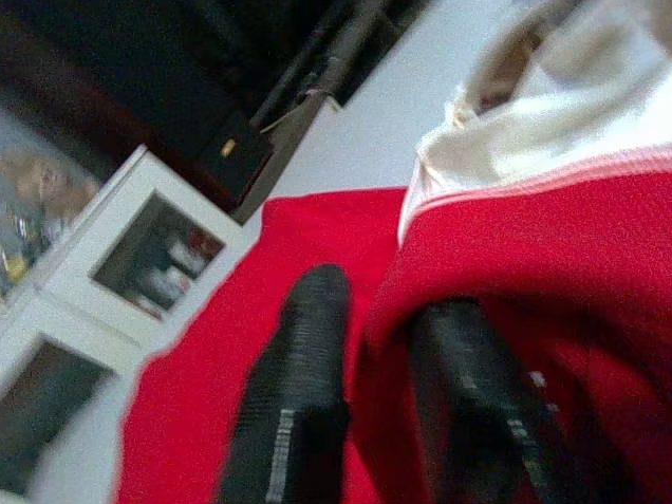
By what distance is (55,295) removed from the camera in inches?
32.63

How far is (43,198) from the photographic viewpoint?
107.3cm

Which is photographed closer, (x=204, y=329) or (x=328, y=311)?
(x=328, y=311)

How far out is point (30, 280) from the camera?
81.3 cm

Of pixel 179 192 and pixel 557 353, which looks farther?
pixel 179 192

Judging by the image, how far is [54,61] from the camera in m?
0.944

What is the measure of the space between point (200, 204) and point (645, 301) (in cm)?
103.8

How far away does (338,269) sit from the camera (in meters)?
0.094

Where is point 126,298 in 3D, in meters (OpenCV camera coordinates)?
(-0.457, 0.101, 0.930)

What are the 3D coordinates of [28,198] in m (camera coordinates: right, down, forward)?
(-0.765, -0.134, 1.061)

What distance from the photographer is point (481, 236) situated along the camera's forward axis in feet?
0.259

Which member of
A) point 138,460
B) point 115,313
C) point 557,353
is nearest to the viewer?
point 557,353

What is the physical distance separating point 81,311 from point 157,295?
0.584ft

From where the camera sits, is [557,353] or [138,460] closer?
[557,353]

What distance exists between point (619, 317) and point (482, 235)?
2.5 centimetres

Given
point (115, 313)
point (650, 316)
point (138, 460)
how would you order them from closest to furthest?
point (650, 316) → point (138, 460) → point (115, 313)

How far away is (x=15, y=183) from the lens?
41.27 inches

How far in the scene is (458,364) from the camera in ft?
0.203

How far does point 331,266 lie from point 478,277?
0.112 feet

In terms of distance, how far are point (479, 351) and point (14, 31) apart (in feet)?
3.937

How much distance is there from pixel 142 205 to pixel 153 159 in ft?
0.372

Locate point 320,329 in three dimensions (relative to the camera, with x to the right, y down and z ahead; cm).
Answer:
(-0.2, 1.2, 6.9)

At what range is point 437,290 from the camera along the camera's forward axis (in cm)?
7.3
